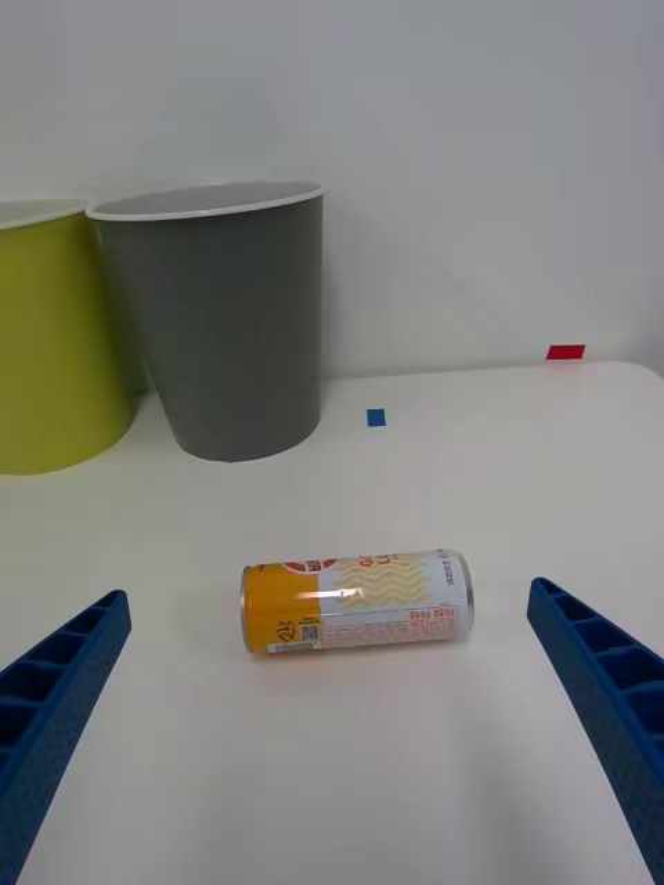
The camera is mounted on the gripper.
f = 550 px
I'm curious how wide the can is. Give it in inches. Tell me briefly.
It's about 2.1 inches across.

